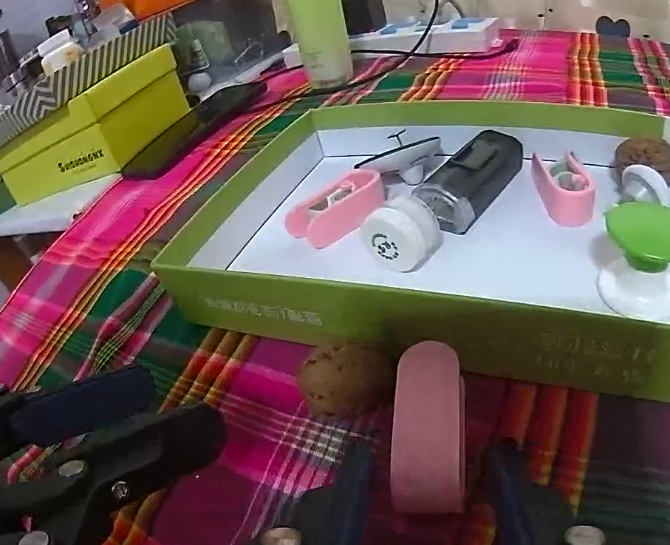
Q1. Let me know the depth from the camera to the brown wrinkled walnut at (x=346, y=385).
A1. ~12.8 cm.

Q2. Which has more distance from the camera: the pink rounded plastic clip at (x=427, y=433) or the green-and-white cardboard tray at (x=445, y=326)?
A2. The green-and-white cardboard tray.

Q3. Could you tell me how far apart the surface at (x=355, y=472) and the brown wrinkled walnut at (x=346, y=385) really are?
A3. ~3.4 cm.

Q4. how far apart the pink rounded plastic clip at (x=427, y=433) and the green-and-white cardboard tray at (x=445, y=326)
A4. ~3.5 cm.

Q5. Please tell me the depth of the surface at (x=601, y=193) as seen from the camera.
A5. ~18.9 cm.

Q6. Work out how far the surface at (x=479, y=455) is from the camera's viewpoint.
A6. ~11.9 cm.

